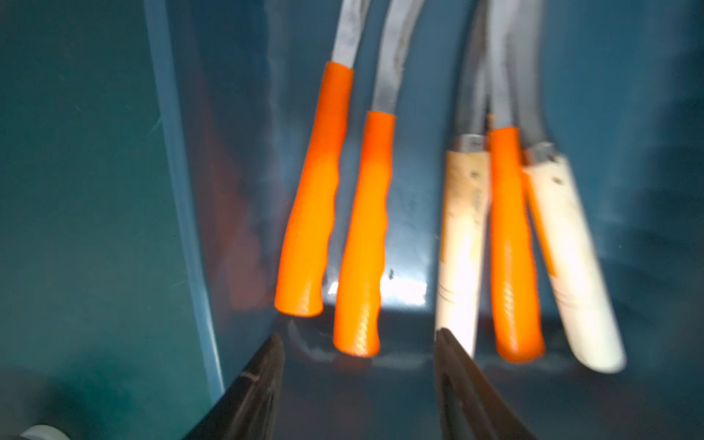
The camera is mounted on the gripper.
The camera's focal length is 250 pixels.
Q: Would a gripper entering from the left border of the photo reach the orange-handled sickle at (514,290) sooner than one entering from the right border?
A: no
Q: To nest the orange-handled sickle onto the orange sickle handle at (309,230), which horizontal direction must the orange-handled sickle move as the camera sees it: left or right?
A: left
